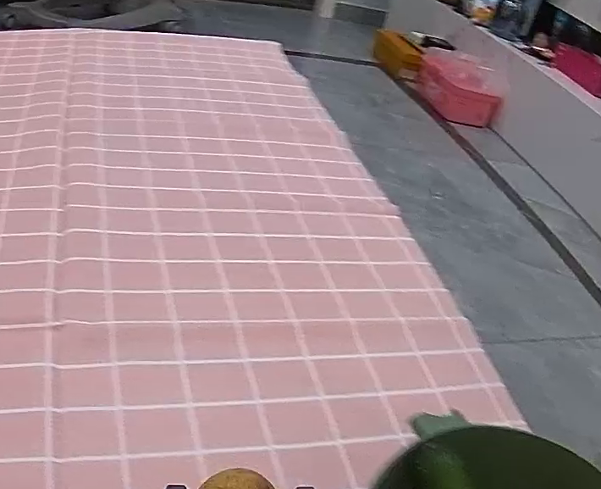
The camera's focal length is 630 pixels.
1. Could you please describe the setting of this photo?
It appears to be an indoor room with a grey floor, where a pink cloth with white grid lines covers a broad flat surface.
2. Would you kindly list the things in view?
Checked cloth, dark green rounded object, yellowish-brown round object, pink container, orange-yellow box, grey floor, pale low wall or ledge with assorted items
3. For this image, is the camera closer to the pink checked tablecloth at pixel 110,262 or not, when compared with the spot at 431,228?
Yes.
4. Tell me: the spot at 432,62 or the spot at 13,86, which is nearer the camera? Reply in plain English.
The spot at 13,86 is in front.
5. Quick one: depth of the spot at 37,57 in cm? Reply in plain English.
It's roughly 85.5 cm from the lens.
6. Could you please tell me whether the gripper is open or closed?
Can't tell; its jaws aren't clearly visible.
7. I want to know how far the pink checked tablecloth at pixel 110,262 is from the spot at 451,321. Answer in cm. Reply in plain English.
My estimate is 29.7 cm.
